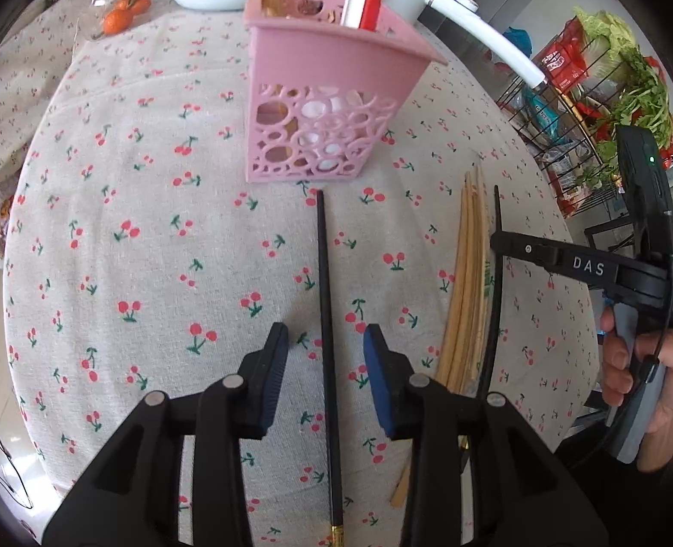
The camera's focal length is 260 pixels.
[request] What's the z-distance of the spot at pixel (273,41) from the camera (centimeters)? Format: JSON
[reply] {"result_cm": 5.9}
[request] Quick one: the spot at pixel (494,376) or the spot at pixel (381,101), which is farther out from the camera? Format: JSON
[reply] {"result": "spot at pixel (494,376)"}
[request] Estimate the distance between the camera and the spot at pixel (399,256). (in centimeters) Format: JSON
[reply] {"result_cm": 15.8}
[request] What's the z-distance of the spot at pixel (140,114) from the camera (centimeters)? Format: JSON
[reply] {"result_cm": 12.5}
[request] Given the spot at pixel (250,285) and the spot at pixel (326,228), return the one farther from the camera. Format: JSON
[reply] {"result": "spot at pixel (326,228)"}
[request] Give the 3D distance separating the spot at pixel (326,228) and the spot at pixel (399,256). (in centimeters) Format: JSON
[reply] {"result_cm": 4.8}
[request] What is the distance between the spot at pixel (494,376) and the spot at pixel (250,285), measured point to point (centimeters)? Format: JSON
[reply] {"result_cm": 17.6}
